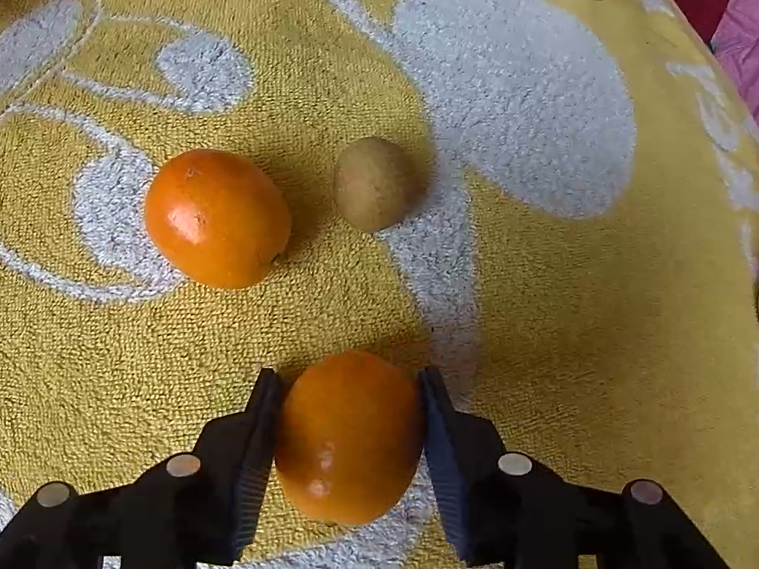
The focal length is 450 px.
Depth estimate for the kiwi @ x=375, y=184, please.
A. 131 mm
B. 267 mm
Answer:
A
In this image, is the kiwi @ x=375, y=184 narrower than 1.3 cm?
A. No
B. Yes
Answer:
A
